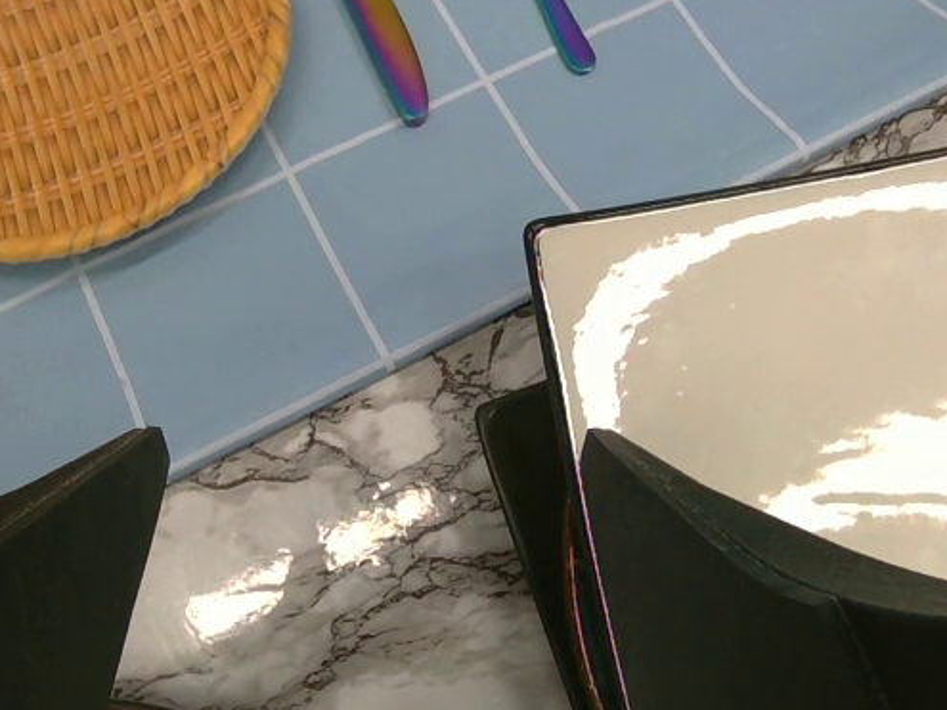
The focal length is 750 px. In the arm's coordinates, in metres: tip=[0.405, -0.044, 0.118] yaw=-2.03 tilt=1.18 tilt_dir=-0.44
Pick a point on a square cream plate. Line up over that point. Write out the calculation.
Square cream plate: at (800, 347)
Where the gripper would land: (397, 506)
Offset right in the picture ≈ 0.111 m
Offset up in the picture ≈ 0.036 m
Picture right, in the arm's axes = (cos(yaw), sin(yaw)) = (cos(-2.03), sin(-2.03)) = (-0.443, -0.896)
Picture up, in the arm's axes = (-sin(yaw), cos(yaw)) = (0.896, -0.443)
Move = offset right × picture right + offset up × picture up = 0.111 × (-0.443, -0.896) + 0.036 × (0.896, -0.443) = (-0.017, -0.115) m
Target = tip + move = (0.405, -0.044) + (-0.017, -0.115) = (0.388, -0.159) m
Distance to move = √((-0.017)² + (-0.115)²) = 0.116 m
Lined up to begin with (within 0.02 m)? 0.116 ≥ 0.02, so no
